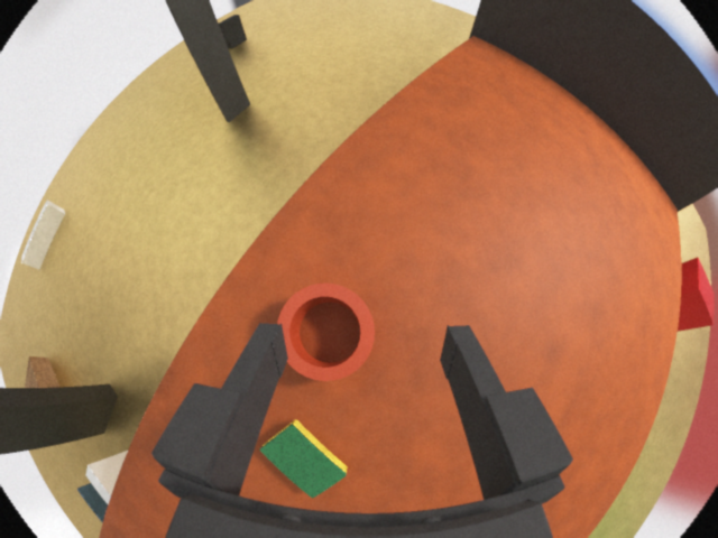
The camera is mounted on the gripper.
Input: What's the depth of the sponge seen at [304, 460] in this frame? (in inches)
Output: approx. 9.8 inches
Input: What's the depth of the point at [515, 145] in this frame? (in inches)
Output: approx. 15.5 inches
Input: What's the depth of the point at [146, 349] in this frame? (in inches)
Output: approx. 46.1 inches
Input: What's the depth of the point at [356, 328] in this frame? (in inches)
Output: approx. 12.4 inches
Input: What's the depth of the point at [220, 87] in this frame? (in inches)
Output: approx. 50.9 inches
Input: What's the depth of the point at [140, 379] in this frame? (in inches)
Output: approx. 44.0 inches
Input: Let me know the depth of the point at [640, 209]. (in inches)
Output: approx. 14.6 inches
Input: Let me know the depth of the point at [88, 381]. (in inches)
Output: approx. 42.3 inches
